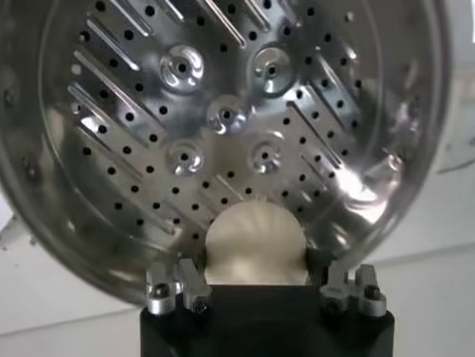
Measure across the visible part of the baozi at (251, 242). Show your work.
Physical size ~ 7.4 cm
Edge pixels: (205, 244), (305, 241)
Size in pixels = sqrt((305 - 205)**2 + (244 - 241)**2) = 100 px
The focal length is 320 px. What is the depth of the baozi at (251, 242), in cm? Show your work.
Depth = focal length * physical size / size in pixels = 320 * 7.4 / 100 = 23.7 cm
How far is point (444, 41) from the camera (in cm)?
20.5
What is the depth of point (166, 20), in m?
0.234
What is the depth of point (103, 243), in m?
0.268
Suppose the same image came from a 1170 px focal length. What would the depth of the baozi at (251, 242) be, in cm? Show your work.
Depth = focal length * physical size / size in pixels = 1170 * 7.4 / 100 = 86.6 cm
